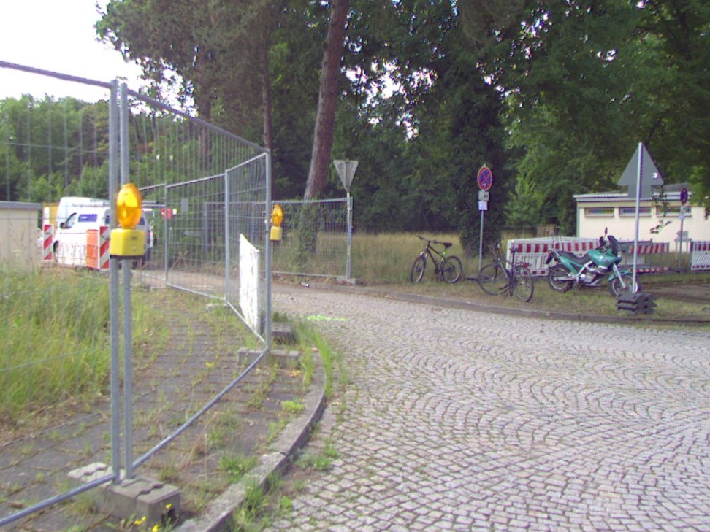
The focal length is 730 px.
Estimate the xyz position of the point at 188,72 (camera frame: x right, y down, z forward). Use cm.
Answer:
(-409, -455, 1716)

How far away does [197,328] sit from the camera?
28.0ft

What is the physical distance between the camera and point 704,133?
94.5 ft

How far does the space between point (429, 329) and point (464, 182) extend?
14081mm

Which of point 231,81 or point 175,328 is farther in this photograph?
point 231,81

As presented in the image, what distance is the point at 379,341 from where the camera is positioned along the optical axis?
345 inches

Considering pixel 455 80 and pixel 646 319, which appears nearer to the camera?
pixel 646 319

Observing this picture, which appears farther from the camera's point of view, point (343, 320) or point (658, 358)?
point (343, 320)

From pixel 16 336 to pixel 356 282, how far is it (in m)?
11.9

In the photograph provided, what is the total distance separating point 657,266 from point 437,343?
720 inches

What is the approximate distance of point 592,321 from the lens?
12756 mm

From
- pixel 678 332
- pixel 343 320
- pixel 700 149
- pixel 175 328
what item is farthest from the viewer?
pixel 700 149

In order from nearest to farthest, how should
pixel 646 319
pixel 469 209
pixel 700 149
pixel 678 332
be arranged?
1. pixel 678 332
2. pixel 646 319
3. pixel 469 209
4. pixel 700 149

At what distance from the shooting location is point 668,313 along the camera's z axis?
535 inches

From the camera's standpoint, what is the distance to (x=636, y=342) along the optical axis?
1029 cm

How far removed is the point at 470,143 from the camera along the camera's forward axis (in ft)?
77.7

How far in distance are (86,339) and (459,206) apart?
18948mm

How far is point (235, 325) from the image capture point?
8711mm

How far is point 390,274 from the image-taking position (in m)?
17.9

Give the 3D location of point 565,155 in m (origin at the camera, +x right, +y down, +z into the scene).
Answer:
(15.80, -8.15, 57.39)

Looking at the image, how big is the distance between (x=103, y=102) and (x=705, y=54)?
37.9 metres

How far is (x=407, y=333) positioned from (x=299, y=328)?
1664 millimetres

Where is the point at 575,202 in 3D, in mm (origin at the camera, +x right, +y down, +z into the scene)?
(15822, -4550, 55201)
